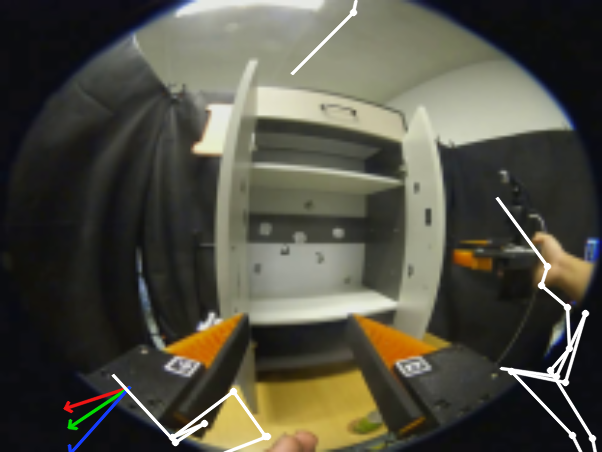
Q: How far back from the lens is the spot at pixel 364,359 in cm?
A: It's about 8.9 centimetres away.
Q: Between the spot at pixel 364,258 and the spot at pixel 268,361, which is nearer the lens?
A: Should be the spot at pixel 268,361.
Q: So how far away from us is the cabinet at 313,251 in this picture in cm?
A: Depth: 75.4 centimetres.
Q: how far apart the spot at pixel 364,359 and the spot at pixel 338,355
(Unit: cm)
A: The distance is about 59.8 centimetres.
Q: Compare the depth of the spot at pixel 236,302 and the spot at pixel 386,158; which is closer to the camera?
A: The spot at pixel 236,302, I think.
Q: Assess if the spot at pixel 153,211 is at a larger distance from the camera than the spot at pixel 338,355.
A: yes
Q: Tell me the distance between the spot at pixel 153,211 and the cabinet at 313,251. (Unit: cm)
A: Approximately 66.0 centimetres.
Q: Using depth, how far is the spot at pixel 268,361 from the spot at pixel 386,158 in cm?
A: They're about 87.8 centimetres apart.
